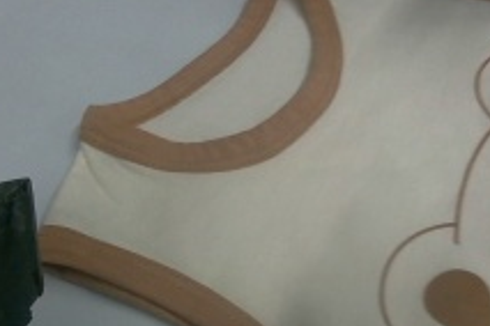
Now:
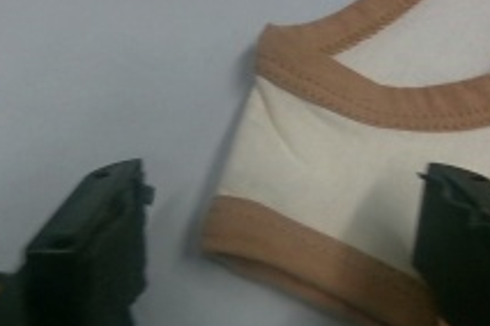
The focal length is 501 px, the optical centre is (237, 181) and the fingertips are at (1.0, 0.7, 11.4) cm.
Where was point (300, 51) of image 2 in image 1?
[112, 123]
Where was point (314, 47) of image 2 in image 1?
[123, 119]
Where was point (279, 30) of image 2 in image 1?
[99, 109]
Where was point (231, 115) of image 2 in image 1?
[65, 170]
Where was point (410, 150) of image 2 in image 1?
[190, 186]
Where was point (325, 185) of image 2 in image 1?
[126, 213]
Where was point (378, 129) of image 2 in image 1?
[168, 173]
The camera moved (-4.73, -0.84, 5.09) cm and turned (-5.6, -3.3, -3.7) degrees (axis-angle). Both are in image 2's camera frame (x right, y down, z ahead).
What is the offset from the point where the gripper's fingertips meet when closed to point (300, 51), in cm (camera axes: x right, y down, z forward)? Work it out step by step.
Match in image 1: (112, 123)
Lens distortion: small
With the camera's turn undone = (112, 123) rotated by (5.6, 3.3, 3.7) degrees = (146, 67)
Parallax in x = 146 - 300 = -154 px
Pixels from centre = 146 - 237 = -91 px
Depth = (focal length * move right - pixels from centre * move ahead) / parallax = (501 * (-4.73) - (-91) * 5.09) / (-154) = (-2369.73 - (-463.19)) / (-154) = -1906.54 / (-154) = 12.4 cm
Right of the camera = (x - centre x) * depth / focal length = (300 - 237) * 12.4 / 501 = 1.6 cm
Down from the camera = (y - centre y) * depth / focal length = (51 - 181) * 12.4 / 501 = -3.2 cm
Offset = (right, down, depth) - fingertips = (1.6, -3.2, 12.4) - (1.0, 0.7, 11.4) = (0.6, -3.9, 1.0) cm
Would the fingertips close on that exact spot? no
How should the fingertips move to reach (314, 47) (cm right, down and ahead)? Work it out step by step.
Match in image 1: (123, 119)
Lens distortion: small
With the camera's turn undone = (123, 119) rotated by (5.6, 3.3, 3.7) degrees = (157, 63)
Parallax in x = 157 - 314 = -157 px
Pixels from centre = 157 - 237 = -80 px
Depth = (focal length * move right - pixels from centre * move ahead) / parallax = (501 * (-4.73) - (-80) * 5.09) / (-157) = (-2369.73 - (-407.2)) / (-157) = -1962.53 / (-157) = 12.5 cm
Right of the camera = (x - centre x) * depth / focal length = (314 - 237) * 12.5 / 501 = 1.9 cm
Down from the camera = (y - centre y) * depth / focal length = (47 - 181) * 12.5 / 501 = -3.3 cm
Offset = (right, down, depth) - fingertips = (1.9, -3.3, 12.5) - (1.0, 0.7, 11.4) = (0.9, -4.0, 1.1) cm
Would the fingertips close on that exact spot? no
